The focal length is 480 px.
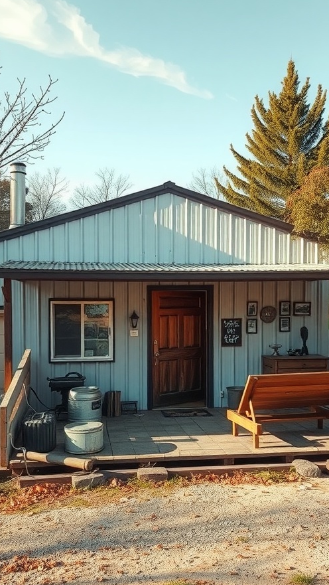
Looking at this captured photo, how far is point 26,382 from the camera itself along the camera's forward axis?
7.10 m

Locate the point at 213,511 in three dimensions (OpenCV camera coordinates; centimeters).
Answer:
(47, 209, 458)

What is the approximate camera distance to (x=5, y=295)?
6256mm

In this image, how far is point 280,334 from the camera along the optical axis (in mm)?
8618

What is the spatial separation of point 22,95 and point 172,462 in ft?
19.7

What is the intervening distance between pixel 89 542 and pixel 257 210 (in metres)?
22.3

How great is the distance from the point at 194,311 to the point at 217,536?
508 centimetres

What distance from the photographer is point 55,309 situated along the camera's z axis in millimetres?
7896

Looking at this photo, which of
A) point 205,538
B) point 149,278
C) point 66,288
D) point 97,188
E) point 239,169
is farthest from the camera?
point 97,188

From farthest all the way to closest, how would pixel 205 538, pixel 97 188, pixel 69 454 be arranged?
pixel 97 188 > pixel 69 454 > pixel 205 538

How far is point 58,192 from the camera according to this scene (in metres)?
36.0

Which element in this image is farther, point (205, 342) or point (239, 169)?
point (239, 169)

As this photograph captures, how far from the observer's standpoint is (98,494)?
5007 mm

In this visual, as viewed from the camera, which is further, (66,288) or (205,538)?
(66,288)

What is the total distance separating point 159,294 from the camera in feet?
27.4

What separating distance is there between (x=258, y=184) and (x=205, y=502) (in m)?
22.6

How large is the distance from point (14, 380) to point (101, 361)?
2.37 meters

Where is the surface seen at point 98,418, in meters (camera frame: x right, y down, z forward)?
(-0.91, 1.75, 6.65)

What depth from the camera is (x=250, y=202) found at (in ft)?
83.6

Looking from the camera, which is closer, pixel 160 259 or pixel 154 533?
pixel 154 533

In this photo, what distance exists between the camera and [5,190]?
24539 millimetres

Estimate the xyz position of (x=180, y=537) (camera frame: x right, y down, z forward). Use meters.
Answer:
(0.14, 2.07, 4.05)

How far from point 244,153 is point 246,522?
82.1ft
